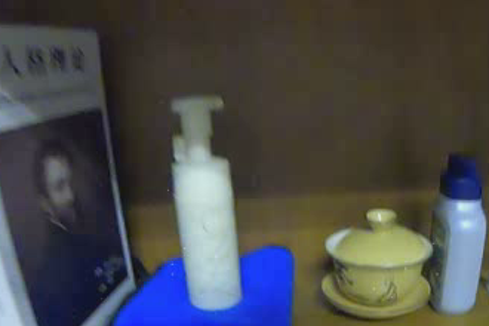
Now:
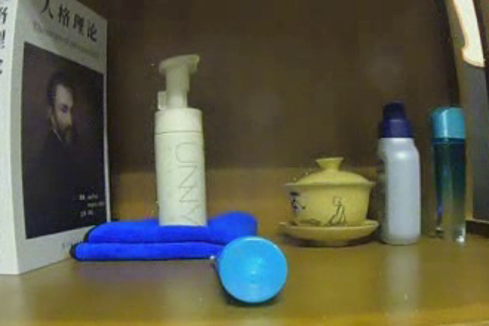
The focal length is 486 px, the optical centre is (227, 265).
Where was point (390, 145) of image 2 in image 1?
[454, 211]
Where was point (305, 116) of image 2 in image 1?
[349, 131]
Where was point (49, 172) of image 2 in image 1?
[57, 263]
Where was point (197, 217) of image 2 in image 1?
[231, 287]
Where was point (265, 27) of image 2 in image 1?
[300, 20]
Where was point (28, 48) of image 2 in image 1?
out of view
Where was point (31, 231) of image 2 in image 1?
out of view
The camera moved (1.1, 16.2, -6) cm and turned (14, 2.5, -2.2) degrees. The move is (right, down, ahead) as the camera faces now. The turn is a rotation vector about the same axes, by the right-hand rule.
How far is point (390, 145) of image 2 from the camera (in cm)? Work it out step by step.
Same point in image 1: (454, 211)
Lens distortion: too large to triangulate
Depth by eye ≈ 39.6 cm
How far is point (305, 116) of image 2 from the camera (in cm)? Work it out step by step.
Same point in image 1: (349, 131)
Lens distortion: too large to triangulate
Depth by eye ≈ 51.1 cm
